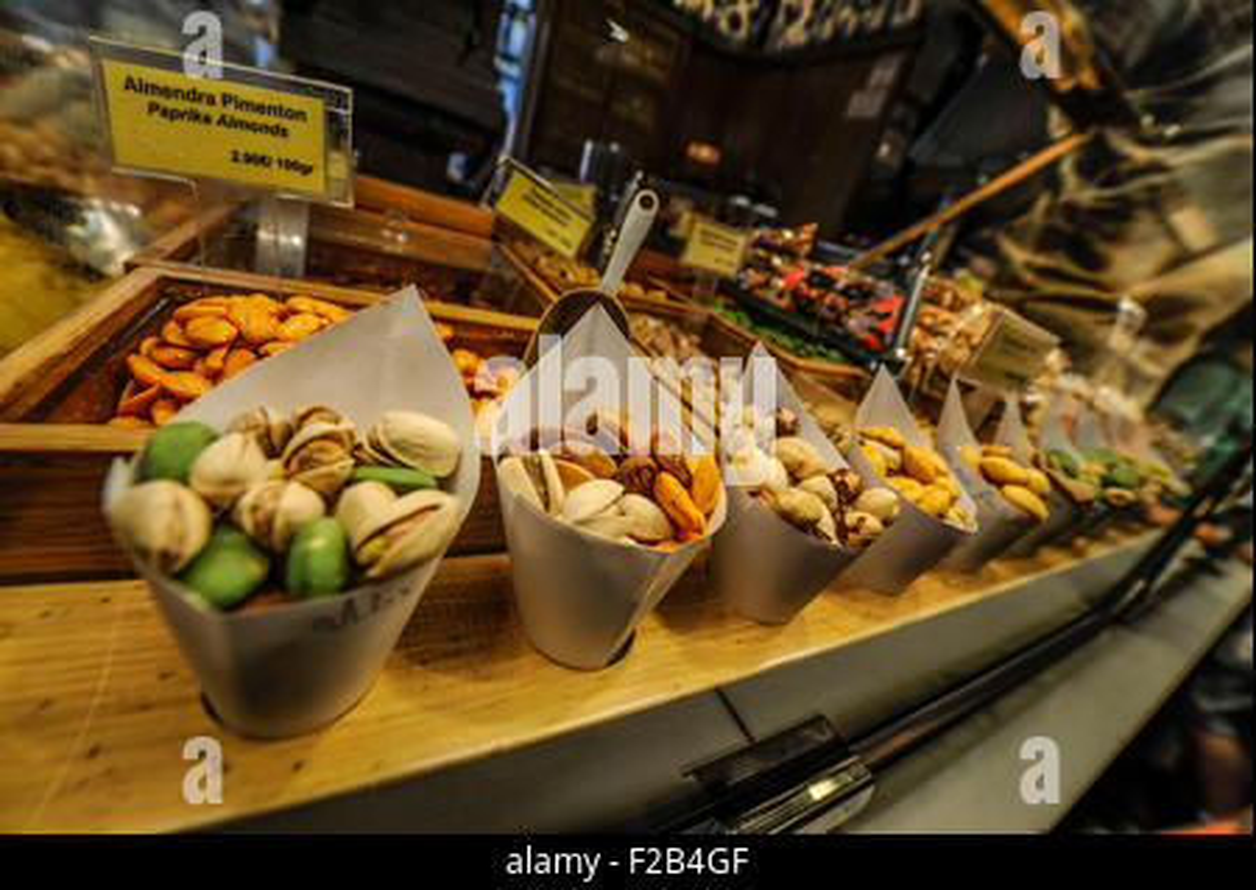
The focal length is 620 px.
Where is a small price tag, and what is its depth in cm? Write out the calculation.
Location: (224, 124)
Opposite edges: (99, 93), (347, 154)
Size in the image = sqrt((347 - 99)^2 + (154 - 93)^2) = 255 px
Actual size ≈ 10.3 cm
Depth = focal length * actual size / size in the image = 620 * 10.3 / 255 = 25.0 cm
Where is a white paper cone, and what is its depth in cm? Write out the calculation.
Location: (350, 623)
Opposite edges: (249, 735), (400, 294)
Size in the image = sqrt((400 - 249)^2 + (735 - 294)^2) = 466 px
Actual size ≈ 11.4 cm
Depth = focal length * actual size / size in the image = 620 * 11.4 / 466 = 15.2 cm
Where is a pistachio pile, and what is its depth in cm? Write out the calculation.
Location: (291, 503)
Opposite edges: (113, 523), (456, 498)
Size in the image = sqrt((456 - 113)^2 + (523 - 498)^2) = 344 px
Actual size ≈ 8.0 cm
Depth = focal length * actual size / size in the image = 620 * 8.0 / 344 = 14.4 cm
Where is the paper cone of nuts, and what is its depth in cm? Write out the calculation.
Location: (305, 517)
Opposite edges: (210, 701), (417, 294)
Size in the image = sqrt((417 - 210)^2 + (701 - 294)^2) = 457 px
Actual size ≈ 10.8 cm
Depth = focal length * actual size / size in the image = 620 * 10.8 / 457 = 14.7 cm
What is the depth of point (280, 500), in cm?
14.3
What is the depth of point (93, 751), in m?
0.147
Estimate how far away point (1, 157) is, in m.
0.305
